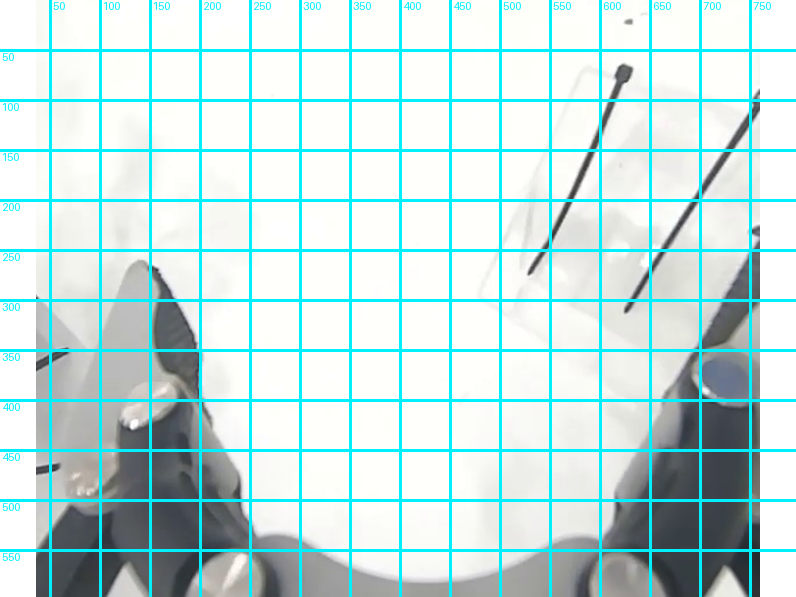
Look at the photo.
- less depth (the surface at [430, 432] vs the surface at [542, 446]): the surface at [542, 446]
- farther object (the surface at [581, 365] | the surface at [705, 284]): the surface at [581, 365]
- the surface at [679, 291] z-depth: 19.0 cm
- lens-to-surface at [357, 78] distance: 26.6 cm
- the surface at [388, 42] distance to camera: 24.9 cm
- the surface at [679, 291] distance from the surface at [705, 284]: 1.0 cm
